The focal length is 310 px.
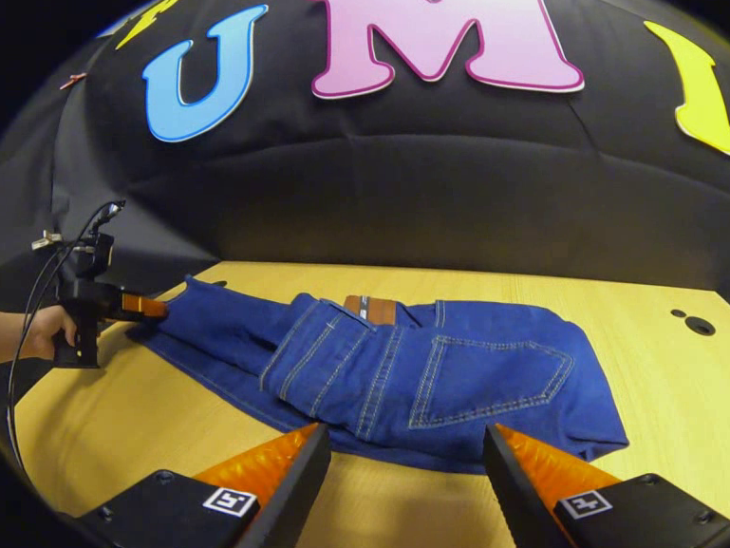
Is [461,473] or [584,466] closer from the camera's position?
[584,466]

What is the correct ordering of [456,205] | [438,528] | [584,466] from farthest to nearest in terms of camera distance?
[456,205], [438,528], [584,466]

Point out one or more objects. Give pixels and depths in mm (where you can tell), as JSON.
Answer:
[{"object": "blue jeans", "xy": [439, 381], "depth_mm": 238}, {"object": "wooden table", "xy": [696, 400]}]

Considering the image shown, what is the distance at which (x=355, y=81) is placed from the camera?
1.183ft

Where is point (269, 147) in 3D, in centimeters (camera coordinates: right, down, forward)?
(-17.6, -25.7, 48.2)

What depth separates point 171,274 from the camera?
2.596 feet

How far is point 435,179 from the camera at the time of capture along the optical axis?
42.5 centimetres

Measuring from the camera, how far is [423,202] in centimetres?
45.8

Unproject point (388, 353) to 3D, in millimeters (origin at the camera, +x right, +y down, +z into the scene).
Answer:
(21, 82, 265)

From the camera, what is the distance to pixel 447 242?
0.491m

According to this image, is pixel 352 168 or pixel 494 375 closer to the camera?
pixel 494 375

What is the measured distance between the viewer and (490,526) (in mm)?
121

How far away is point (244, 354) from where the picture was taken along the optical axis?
1.140ft

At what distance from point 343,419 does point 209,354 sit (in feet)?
0.832

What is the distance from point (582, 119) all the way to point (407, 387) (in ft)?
1.403

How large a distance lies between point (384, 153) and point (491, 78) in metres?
0.204

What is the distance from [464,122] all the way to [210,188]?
532 mm

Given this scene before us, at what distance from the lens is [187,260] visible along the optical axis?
0.779m
